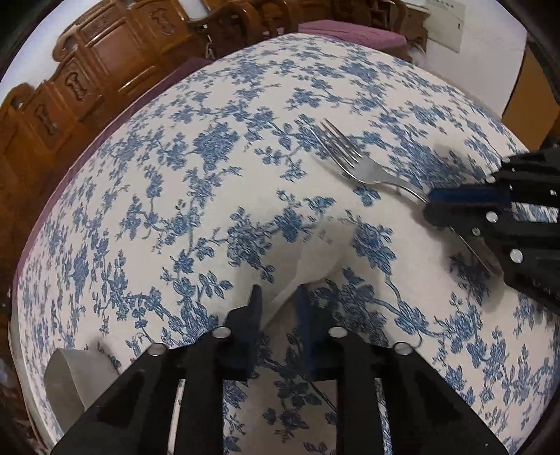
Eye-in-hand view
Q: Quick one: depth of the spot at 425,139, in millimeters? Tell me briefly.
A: Relative to the camera, the spot at 425,139 sits at a depth of 158 millimeters.
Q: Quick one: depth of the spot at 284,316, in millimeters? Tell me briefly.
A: Relative to the camera, the spot at 284,316 sits at a depth of 126 millimeters.
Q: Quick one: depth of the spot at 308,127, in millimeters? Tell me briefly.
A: Relative to the camera, the spot at 308,127 sits at a depth of 185 millimeters.
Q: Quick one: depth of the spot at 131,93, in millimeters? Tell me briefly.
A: Relative to the camera, the spot at 131,93 sits at a depth of 623 millimeters.
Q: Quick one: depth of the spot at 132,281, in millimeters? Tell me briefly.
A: Relative to the camera, the spot at 132,281 sits at a depth of 157 millimeters.
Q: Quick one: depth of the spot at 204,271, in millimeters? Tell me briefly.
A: Relative to the camera, the spot at 204,271 sits at a depth of 147 millimeters.
